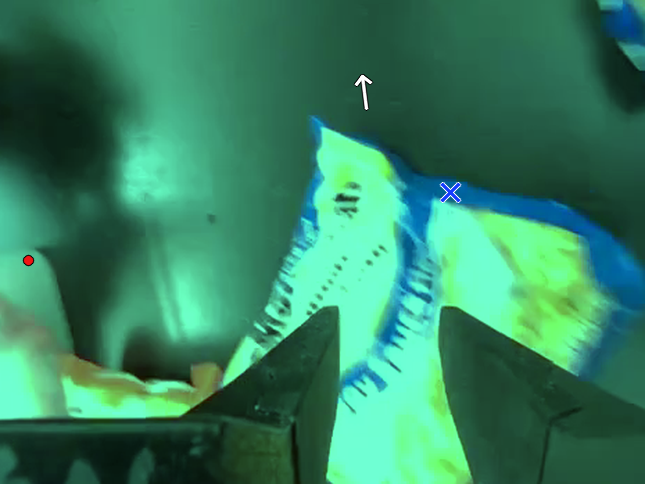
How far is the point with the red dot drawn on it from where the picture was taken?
I'd say 266 millimetres.
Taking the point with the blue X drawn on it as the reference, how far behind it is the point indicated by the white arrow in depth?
24 millimetres more distance.
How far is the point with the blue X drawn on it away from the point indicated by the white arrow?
Approximately 61 millimetres.
